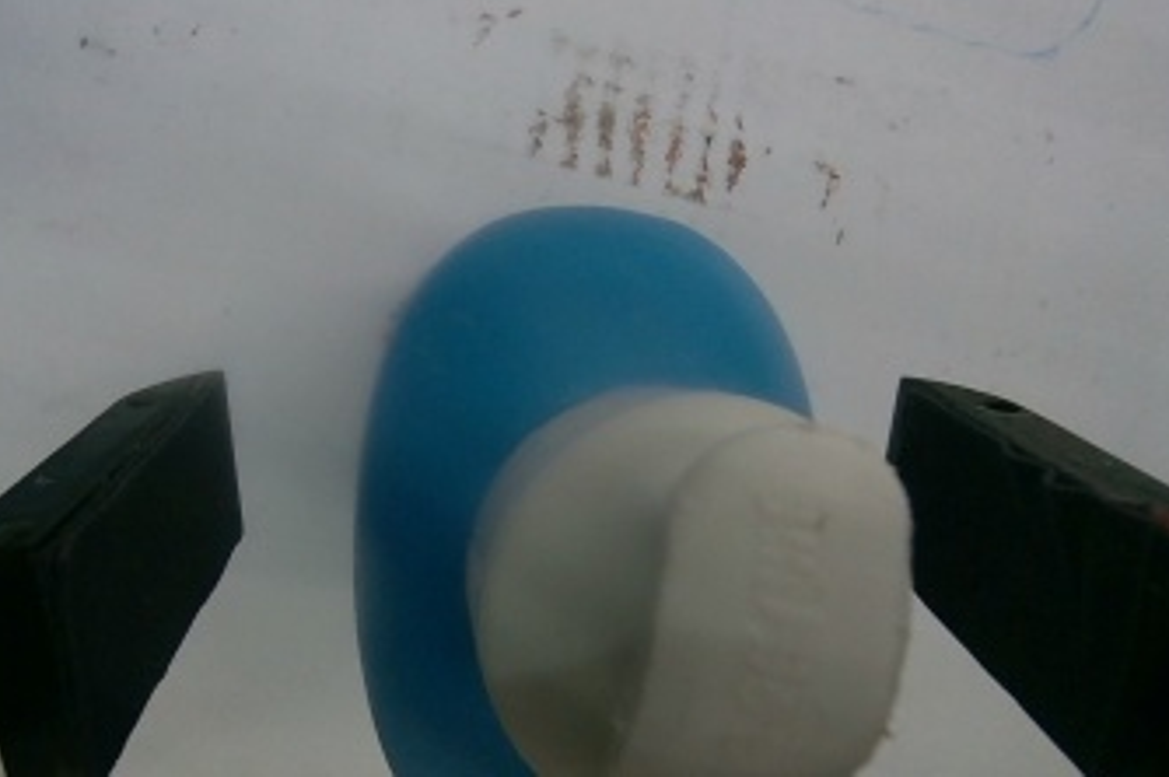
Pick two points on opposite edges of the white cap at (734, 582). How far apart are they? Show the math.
Real span ~ 3.0 cm
Edge pixels: (470, 582), (908, 582)
Span in pixels = 908 - 470 = 438 px
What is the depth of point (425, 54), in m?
0.235
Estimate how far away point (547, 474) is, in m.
0.055
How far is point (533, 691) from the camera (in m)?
0.052
